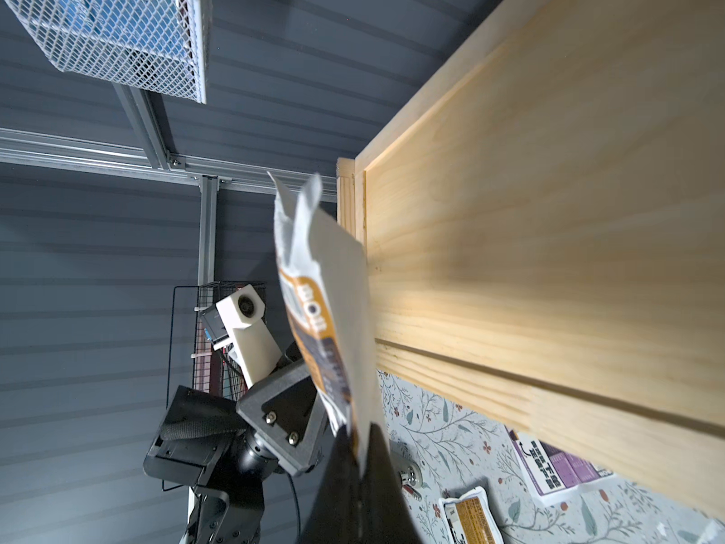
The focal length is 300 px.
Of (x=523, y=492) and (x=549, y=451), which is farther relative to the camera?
(x=523, y=492)

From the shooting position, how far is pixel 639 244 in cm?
9.5

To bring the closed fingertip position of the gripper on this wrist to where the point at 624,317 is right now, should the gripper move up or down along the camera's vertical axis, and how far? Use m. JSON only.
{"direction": "up", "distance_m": 0.035}

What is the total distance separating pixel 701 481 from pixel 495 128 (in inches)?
5.32

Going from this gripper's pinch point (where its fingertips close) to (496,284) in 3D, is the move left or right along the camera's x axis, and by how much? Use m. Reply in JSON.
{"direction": "right", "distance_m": 0.062}

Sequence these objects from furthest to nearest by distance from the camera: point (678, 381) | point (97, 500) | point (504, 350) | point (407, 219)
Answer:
point (97, 500) > point (407, 219) > point (504, 350) > point (678, 381)

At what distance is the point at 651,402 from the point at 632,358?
12 millimetres

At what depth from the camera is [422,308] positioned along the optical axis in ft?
0.636

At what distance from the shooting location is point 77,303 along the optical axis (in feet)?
1.890

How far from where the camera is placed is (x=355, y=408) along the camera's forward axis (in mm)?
80

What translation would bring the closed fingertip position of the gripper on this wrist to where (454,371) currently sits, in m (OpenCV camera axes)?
(0.049, 0.001, 0.070)

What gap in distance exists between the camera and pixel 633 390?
96mm

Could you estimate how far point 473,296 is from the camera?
0.512 ft

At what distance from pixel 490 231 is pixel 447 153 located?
55 mm

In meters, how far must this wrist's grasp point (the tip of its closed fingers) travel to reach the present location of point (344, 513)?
0.034

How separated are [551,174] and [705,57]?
0.046 metres

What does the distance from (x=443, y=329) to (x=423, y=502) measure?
0.510 metres

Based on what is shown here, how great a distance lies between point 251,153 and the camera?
645 mm

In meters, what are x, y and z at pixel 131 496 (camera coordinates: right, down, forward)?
(-0.435, 0.394, 0.582)

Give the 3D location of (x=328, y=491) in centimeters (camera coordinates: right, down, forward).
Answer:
(-0.8, 4.5, 6.8)

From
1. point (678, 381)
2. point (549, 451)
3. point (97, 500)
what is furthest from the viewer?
point (97, 500)

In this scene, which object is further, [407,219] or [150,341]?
[150,341]

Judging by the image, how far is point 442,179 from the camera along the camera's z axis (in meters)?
0.180

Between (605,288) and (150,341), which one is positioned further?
(150,341)

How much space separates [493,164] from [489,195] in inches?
0.55

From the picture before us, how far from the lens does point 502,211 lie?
14.1 centimetres

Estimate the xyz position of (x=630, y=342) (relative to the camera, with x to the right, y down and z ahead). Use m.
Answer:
(0.085, 0.021, 0.097)
